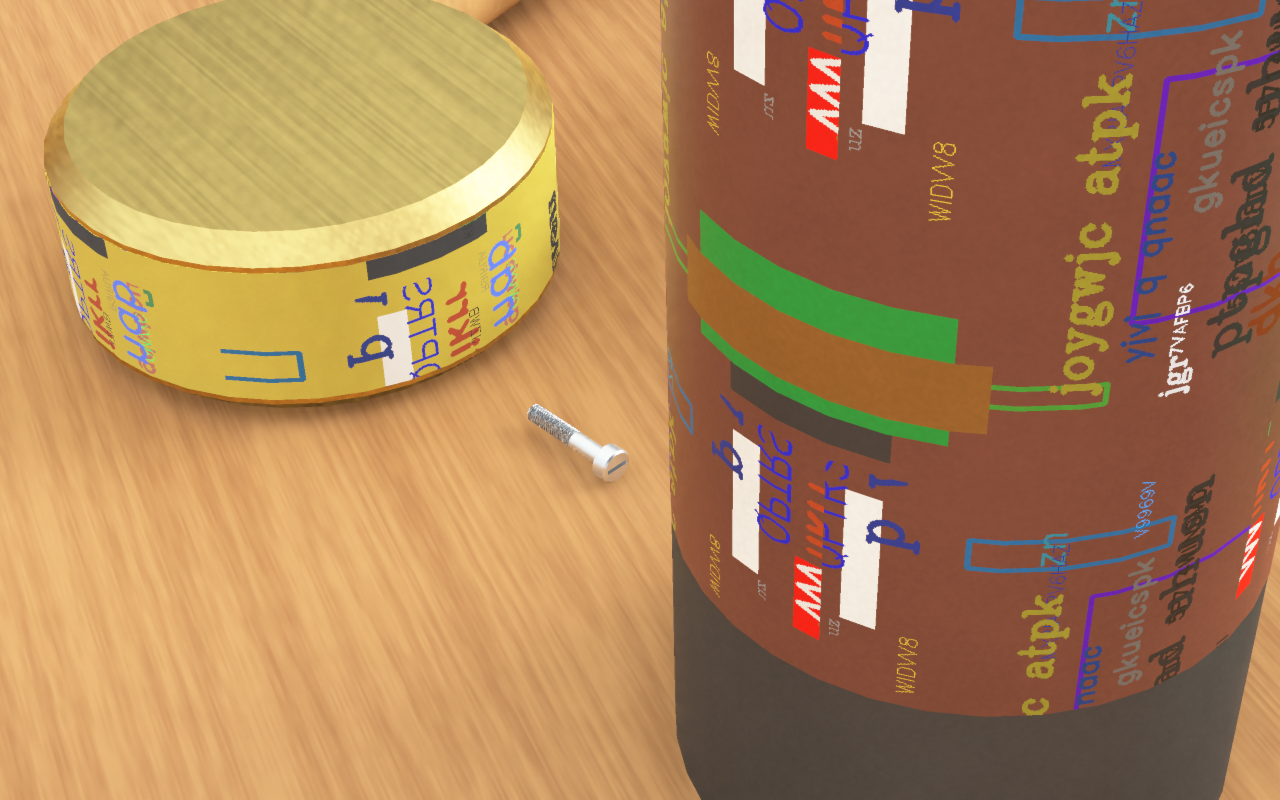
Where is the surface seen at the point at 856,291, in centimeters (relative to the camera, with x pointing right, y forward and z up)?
(2.2, 22.3, 1.1)

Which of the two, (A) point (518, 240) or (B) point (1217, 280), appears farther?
(A) point (518, 240)

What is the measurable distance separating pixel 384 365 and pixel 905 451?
0.469 ft

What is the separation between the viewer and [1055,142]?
206 mm

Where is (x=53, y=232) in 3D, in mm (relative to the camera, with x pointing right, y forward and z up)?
(-107, 405, 30)

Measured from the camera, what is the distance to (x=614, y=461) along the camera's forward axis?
345mm

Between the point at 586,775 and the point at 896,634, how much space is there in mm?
68

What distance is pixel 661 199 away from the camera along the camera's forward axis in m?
0.41

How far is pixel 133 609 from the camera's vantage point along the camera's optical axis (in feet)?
1.08

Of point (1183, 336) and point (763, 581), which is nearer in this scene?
point (1183, 336)

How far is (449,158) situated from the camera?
35.7cm

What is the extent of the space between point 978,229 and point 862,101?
1.7 centimetres

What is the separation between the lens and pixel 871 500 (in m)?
0.24

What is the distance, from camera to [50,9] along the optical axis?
0.47m

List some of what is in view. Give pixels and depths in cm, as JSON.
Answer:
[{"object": "bolt", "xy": [601, 456], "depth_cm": 34.5}]

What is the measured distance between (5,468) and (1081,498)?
7.49 inches

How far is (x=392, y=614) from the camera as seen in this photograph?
327mm
